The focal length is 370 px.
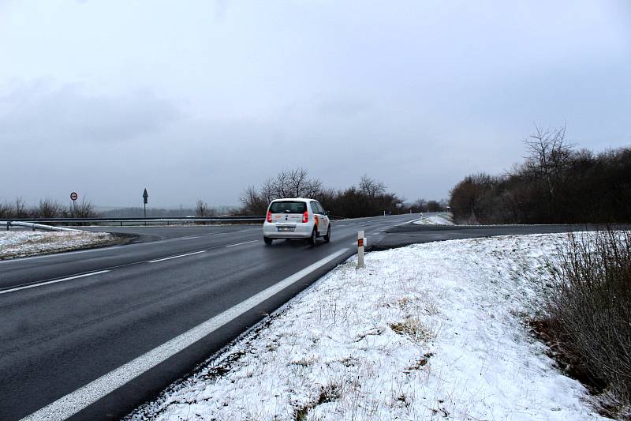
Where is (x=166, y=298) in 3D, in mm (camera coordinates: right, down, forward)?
(-2352, 1385, 5906)

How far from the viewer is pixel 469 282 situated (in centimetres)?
803

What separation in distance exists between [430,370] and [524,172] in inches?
1781

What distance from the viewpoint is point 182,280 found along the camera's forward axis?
730 cm

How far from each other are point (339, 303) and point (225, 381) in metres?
2.57

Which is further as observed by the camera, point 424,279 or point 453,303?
point 424,279

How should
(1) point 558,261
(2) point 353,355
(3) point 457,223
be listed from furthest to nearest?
(3) point 457,223 > (1) point 558,261 > (2) point 353,355

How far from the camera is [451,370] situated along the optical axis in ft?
11.8

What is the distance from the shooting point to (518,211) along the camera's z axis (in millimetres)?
35625

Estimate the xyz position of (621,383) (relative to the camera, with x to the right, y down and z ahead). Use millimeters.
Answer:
(3307, 1869, 4039)

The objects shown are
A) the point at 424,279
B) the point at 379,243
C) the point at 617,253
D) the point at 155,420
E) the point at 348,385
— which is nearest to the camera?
the point at 155,420

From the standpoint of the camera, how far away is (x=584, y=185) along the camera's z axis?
30391mm

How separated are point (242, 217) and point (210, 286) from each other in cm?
2938

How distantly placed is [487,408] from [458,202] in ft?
253

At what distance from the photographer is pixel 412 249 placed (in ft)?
37.6

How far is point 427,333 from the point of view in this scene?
14.4 ft

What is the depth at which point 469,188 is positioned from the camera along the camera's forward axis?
7538 centimetres

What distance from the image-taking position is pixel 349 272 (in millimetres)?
7965

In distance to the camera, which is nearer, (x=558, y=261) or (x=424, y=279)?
(x=424, y=279)

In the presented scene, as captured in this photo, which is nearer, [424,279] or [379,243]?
[424,279]

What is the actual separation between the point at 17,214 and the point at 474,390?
45.9 metres

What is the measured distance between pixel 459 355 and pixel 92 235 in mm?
20546

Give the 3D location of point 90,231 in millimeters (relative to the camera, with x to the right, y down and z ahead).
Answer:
(-13997, 1324, 23203)
